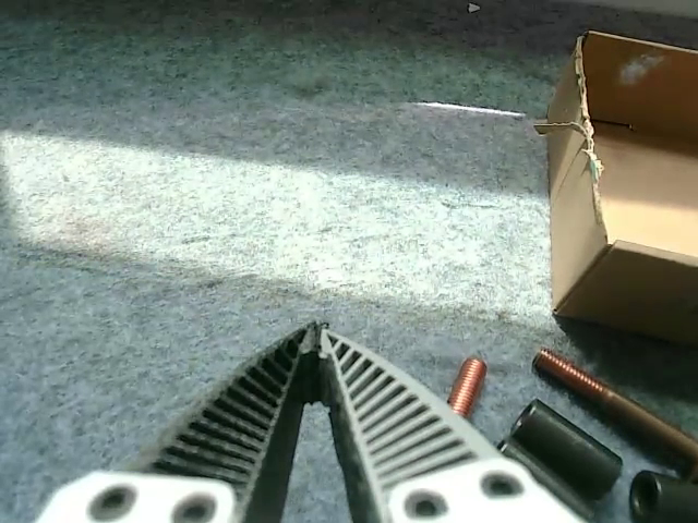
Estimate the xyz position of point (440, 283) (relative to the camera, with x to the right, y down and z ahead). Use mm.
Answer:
(42, 10, 228)

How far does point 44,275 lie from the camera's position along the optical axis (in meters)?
0.22

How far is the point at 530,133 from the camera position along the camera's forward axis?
0.973 feet

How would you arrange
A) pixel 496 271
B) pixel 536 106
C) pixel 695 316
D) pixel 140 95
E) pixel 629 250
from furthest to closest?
pixel 536 106 > pixel 140 95 > pixel 496 271 > pixel 695 316 > pixel 629 250

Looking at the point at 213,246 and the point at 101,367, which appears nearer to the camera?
the point at 101,367

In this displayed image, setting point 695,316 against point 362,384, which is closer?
point 362,384

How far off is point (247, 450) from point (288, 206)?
173 millimetres

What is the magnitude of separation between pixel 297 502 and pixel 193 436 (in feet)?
0.32

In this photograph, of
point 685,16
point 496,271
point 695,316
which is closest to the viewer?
point 695,316

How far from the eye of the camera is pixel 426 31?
35.5cm

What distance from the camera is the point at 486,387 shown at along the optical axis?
0.655 feet

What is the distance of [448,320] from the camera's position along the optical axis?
21.6cm

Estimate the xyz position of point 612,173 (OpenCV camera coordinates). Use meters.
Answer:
(0.148, -0.049, 0.277)

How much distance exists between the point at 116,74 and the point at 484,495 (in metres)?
0.32

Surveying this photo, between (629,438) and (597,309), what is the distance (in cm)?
5.1

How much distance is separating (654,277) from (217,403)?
0.547 feet

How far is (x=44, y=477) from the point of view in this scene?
16.9 cm

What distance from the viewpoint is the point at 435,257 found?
23.6 cm

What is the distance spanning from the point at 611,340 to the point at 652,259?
0.05 m

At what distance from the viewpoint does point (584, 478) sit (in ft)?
0.56

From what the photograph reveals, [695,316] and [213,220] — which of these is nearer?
[695,316]

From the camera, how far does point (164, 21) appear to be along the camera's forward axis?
1.109 ft

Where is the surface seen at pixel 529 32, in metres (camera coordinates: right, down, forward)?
(0.133, -0.169, 0.364)
